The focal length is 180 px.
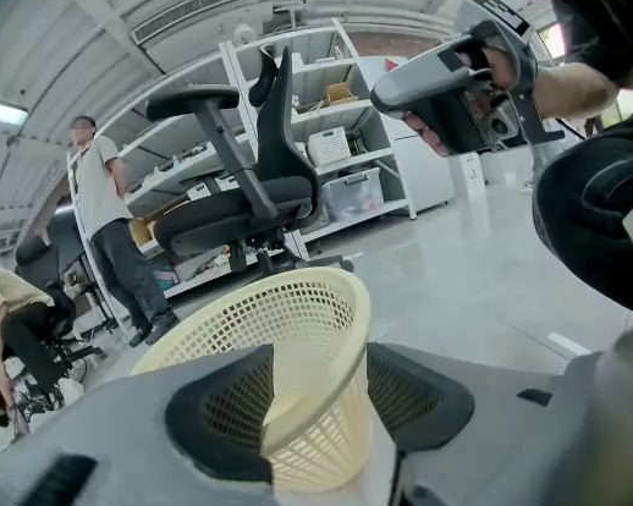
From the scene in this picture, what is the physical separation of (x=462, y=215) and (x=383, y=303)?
101.4 cm

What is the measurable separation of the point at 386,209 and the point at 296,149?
1037mm

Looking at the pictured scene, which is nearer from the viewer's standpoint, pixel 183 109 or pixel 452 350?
pixel 452 350

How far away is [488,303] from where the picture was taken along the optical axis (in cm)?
33.5

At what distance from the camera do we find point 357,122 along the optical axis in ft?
5.103

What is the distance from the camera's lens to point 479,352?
24.7 centimetres

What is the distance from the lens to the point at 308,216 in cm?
70.5

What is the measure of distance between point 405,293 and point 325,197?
971 mm

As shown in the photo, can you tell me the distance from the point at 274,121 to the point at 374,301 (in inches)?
29.53

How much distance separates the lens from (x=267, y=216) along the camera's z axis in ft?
1.515

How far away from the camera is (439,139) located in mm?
144

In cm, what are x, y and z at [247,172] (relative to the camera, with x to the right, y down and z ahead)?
(-16.9, -19.7, 41.7)

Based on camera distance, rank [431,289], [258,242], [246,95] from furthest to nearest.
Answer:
1. [246,95]
2. [258,242]
3. [431,289]

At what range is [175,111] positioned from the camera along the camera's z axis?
0.327 meters

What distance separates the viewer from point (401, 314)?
0.457m

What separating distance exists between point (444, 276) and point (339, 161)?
1.061 meters

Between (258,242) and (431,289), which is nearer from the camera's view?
(431,289)

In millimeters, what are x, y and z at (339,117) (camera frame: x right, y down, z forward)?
(182, -1116, 1318)

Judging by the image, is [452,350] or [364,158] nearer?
[452,350]

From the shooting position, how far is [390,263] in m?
0.801

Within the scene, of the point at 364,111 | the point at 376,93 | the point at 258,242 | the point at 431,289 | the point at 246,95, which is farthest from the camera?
the point at 364,111

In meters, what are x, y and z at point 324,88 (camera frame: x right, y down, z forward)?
(0.070, -1.596, 1.439)

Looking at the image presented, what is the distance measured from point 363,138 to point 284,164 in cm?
153.4
